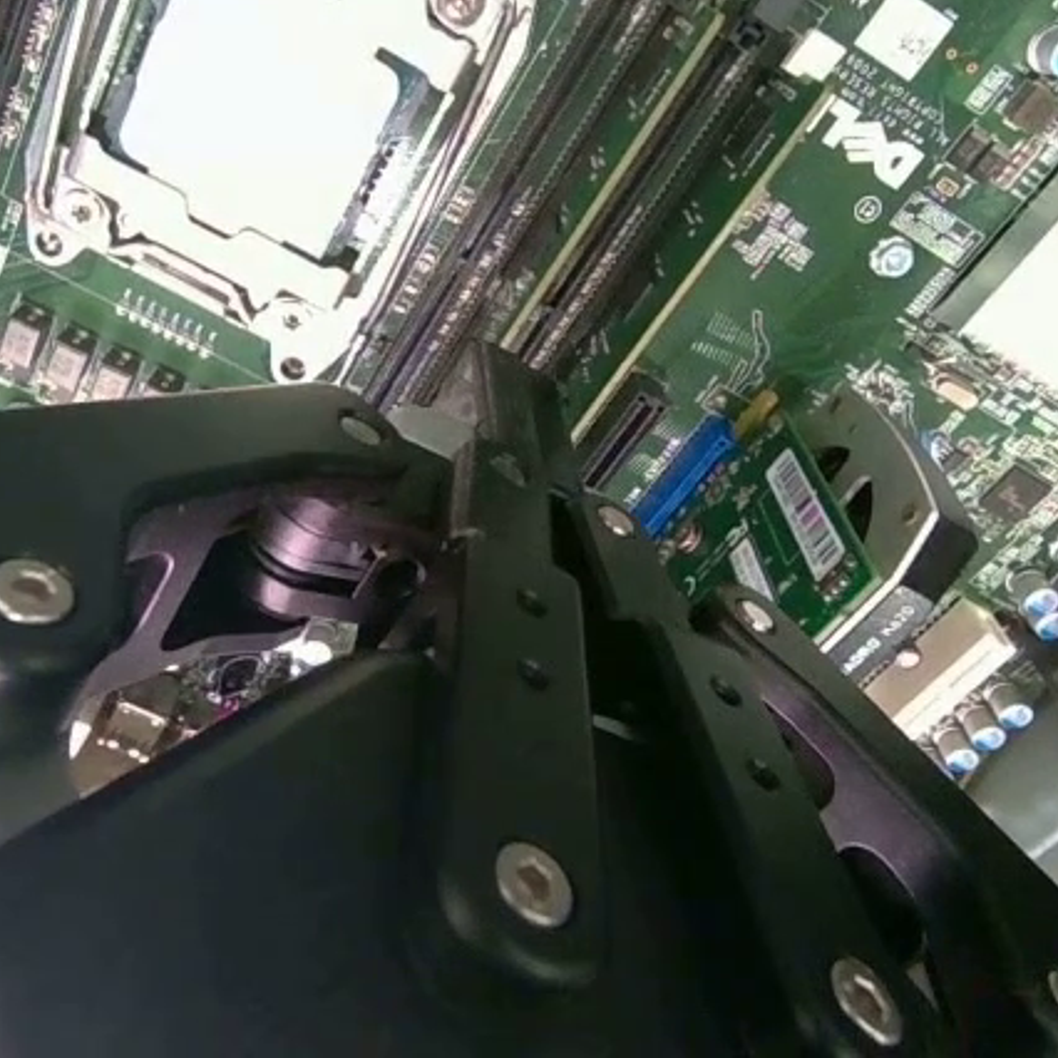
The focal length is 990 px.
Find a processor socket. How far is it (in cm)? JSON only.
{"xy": [291, 63], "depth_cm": 17.6}
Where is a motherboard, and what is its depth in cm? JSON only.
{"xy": [825, 165], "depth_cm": 18.7}
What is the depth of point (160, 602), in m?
0.10
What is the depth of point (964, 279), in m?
0.20
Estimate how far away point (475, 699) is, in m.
0.08
